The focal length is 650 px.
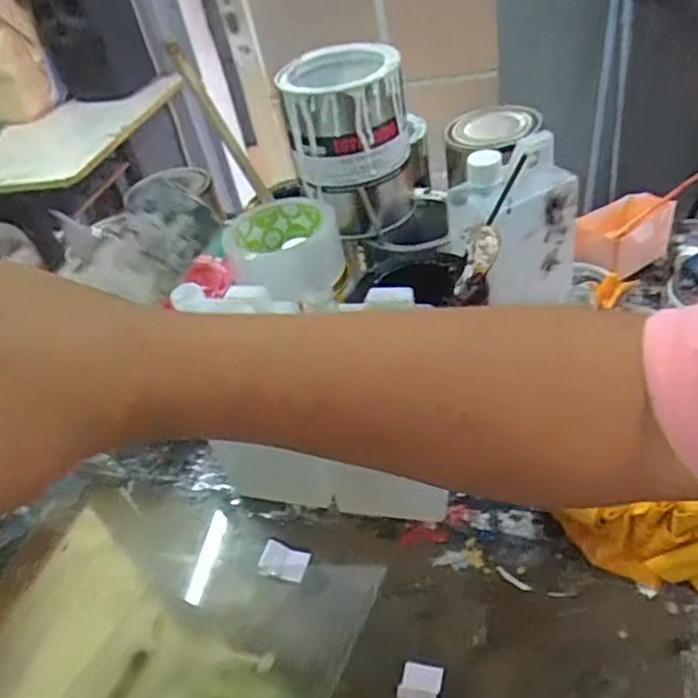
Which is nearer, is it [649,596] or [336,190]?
[649,596]

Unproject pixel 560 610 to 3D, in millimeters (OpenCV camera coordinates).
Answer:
(157, 194, 481)

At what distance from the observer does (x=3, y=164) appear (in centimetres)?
170.7

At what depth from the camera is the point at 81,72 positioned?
1.64 m

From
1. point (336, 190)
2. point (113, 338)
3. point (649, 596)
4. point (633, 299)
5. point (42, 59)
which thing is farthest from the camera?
point (42, 59)

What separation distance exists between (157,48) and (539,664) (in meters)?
1.81

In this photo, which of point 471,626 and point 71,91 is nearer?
point 471,626

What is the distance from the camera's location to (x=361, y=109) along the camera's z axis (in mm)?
522

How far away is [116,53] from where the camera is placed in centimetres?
158.6

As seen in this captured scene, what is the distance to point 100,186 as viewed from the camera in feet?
5.71

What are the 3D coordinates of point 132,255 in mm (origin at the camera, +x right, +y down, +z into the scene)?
(-95, -41, 284)

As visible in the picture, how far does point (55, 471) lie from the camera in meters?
0.19

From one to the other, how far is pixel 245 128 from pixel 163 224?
2137mm

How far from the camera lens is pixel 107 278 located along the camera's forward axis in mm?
271

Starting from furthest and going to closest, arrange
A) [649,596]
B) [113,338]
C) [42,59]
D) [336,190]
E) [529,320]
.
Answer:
[42,59], [336,190], [649,596], [529,320], [113,338]

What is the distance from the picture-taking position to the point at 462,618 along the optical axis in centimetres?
49.2

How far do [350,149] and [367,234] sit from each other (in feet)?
0.28

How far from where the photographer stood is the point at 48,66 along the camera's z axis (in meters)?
1.65

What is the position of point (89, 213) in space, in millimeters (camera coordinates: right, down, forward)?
(-711, -372, 1777)

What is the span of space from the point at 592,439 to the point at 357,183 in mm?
350

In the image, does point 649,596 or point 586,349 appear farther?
point 649,596

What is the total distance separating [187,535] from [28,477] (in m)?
0.41

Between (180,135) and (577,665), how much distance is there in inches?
76.36
